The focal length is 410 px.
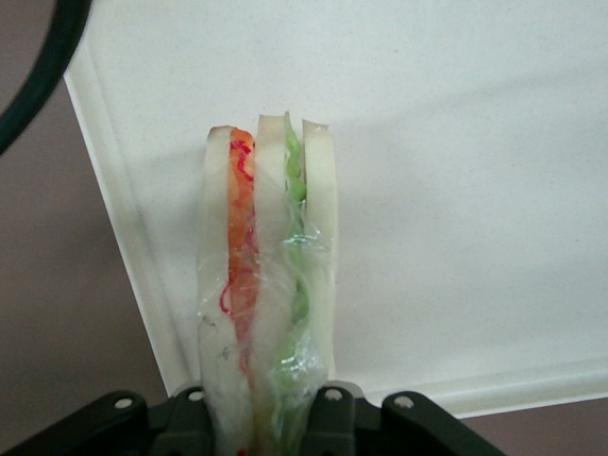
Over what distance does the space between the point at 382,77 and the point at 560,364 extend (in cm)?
19.7

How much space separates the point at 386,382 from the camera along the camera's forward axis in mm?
246

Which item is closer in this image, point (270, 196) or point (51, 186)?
point (270, 196)

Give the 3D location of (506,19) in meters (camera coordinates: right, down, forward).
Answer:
(0.096, -0.099, 0.194)

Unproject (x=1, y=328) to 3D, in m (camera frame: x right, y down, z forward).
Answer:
(-0.180, 0.060, 0.246)

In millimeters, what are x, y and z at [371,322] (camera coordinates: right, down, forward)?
(39, 54, 236)

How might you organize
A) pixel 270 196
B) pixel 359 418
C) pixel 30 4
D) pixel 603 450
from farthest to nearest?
pixel 603 450, pixel 30 4, pixel 270 196, pixel 359 418

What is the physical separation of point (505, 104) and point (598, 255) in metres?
0.100

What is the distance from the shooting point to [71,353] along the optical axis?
0.817 feet

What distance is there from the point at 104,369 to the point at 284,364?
18.9 cm

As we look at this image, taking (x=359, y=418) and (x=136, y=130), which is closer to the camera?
(x=359, y=418)

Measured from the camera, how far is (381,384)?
0.246m

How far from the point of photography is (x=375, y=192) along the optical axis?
21.6 centimetres

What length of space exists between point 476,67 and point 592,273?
0.431ft

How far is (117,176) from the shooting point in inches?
8.48

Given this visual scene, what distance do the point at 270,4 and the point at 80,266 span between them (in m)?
0.173

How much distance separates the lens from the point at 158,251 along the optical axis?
0.227 m

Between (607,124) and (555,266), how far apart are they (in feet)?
0.253

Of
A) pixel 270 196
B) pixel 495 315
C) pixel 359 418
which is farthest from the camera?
pixel 495 315

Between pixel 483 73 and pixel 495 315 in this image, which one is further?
pixel 495 315

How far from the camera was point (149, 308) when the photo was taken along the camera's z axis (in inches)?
9.15

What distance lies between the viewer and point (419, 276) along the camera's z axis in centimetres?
22.8

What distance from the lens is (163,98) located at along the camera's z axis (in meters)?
0.206
